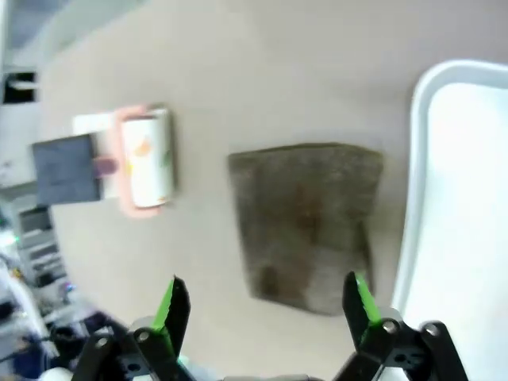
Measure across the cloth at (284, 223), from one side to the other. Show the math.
Real size ≈ 14.0 cm
Opposite edges: (237, 219), (368, 232)
Size in pixels = √((368 − 237)² + (232 − 219)²) = 132 px
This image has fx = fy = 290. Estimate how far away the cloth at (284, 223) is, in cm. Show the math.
Depth = focal length × real size ÷ size in pixels = 290 × 14.0 ÷ 132 = 30.8 cm
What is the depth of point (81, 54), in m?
0.42
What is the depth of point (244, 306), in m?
0.36
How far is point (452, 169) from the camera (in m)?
0.21
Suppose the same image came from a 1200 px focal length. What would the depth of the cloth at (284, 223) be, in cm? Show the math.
Depth = focal length × real size ÷ size in pixels = 1200 × 14.0 ÷ 132 = 127.3 cm
